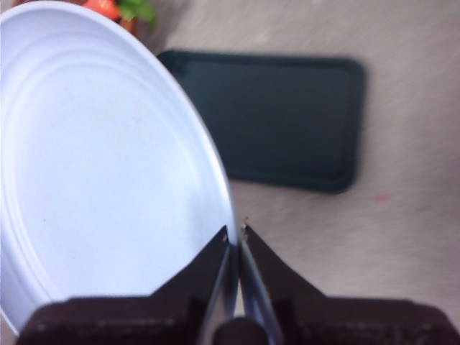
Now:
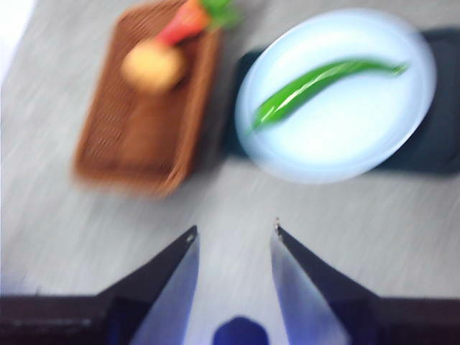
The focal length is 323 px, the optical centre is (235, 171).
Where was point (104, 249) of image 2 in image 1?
out of view
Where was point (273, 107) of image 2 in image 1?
hidden
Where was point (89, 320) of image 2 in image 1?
on the gripper
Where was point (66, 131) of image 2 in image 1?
out of view
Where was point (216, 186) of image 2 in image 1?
hidden
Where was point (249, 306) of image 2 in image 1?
hidden
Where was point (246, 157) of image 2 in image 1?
hidden
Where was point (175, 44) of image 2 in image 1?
hidden
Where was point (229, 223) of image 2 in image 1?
hidden
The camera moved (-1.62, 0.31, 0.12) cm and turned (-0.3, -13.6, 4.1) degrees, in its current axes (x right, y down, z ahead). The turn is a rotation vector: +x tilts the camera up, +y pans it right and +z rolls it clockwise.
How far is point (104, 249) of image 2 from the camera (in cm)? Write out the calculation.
Match in image 1: out of view, so can't triangulate
Estimated depth ~ 45.9 cm
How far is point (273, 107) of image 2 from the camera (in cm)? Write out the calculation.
Match in image 1: hidden, so can't triangulate
Estimated depth ~ 35.7 cm
